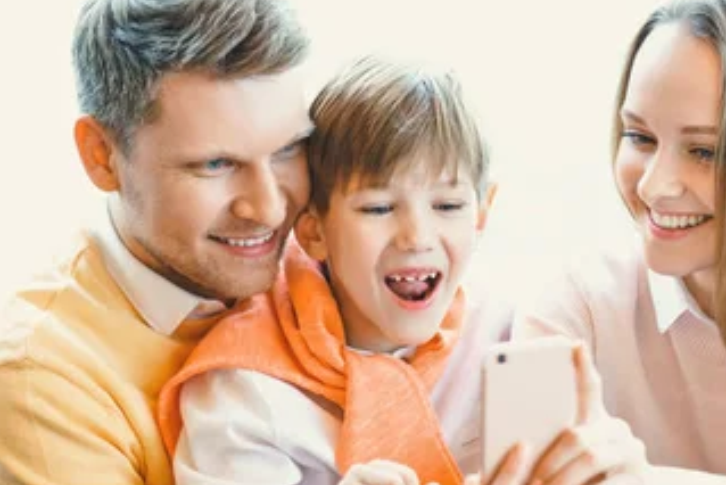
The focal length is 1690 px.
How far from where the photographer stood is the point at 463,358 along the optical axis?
6.17 feet

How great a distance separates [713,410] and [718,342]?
0.08 m

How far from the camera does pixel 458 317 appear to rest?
1.90m

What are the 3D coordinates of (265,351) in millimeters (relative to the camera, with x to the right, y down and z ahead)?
(-102, 114, 1758)

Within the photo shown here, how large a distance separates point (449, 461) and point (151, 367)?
336 millimetres

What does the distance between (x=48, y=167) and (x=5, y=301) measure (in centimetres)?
83

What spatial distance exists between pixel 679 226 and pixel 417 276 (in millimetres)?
286

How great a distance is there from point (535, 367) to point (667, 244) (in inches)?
22.1

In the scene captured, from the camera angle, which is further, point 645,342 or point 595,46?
point 595,46

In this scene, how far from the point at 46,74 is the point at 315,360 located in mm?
965

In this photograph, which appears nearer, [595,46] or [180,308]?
[180,308]

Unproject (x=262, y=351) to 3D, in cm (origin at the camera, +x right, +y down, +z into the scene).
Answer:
(-10, 11, 176)

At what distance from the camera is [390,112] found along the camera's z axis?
1758 millimetres

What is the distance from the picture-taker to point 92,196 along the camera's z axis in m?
2.69

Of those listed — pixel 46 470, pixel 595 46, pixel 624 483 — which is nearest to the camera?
pixel 624 483

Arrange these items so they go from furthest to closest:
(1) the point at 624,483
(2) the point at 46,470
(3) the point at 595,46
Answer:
1. (3) the point at 595,46
2. (2) the point at 46,470
3. (1) the point at 624,483

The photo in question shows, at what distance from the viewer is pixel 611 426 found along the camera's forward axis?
139cm

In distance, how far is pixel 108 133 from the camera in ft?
6.09

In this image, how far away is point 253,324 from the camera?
179 centimetres

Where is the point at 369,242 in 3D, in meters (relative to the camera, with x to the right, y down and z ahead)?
(0.01, 0.00, 1.78)

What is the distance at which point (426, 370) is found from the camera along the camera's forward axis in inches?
72.0

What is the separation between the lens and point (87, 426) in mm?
1731

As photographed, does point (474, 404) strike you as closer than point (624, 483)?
No
